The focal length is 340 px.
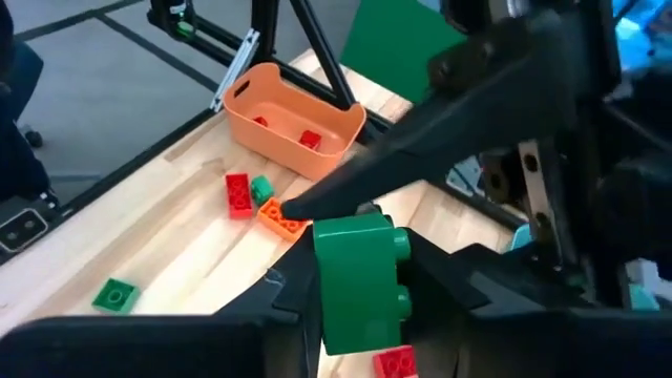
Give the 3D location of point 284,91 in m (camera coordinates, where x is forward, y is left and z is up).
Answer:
(0.607, 0.090, 0.167)

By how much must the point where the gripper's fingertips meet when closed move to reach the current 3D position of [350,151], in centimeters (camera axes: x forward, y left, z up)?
(49.4, -1.7, 7.9)

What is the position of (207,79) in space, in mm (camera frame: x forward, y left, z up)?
(1850, 691, 580)

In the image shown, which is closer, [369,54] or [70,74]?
[369,54]

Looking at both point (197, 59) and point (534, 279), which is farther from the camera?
point (197, 59)

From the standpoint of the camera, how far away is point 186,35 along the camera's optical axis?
682 mm

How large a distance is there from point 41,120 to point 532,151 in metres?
1.914

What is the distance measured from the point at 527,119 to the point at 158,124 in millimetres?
1760

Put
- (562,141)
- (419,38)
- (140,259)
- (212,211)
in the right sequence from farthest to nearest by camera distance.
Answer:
(419,38) → (212,211) → (140,259) → (562,141)

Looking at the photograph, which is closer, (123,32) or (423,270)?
(423,270)

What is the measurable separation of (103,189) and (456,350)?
522 mm

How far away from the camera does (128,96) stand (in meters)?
1.657

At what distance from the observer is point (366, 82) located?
74.8 cm

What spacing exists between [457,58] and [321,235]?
2.71 inches

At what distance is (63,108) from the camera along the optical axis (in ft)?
4.999

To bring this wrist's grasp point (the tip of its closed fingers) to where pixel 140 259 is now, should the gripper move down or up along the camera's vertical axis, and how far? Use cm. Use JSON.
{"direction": "down", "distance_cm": 7.2}

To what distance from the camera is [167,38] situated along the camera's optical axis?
1993 millimetres

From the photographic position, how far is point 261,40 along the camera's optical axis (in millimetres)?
584

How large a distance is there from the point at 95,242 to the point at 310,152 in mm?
294

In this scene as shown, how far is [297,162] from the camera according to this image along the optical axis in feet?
1.708

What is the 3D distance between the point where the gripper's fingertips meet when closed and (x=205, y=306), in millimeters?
358

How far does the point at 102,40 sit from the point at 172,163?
6.105ft

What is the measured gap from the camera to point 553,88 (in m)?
0.083

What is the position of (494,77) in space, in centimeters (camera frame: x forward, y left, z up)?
(8.6, -4.0, 2.8)

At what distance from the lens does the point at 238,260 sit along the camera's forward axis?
445 mm

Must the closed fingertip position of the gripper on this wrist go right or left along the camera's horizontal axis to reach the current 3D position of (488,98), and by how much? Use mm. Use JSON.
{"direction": "right", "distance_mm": 29}

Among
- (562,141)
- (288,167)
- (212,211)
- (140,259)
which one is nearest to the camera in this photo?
(562,141)
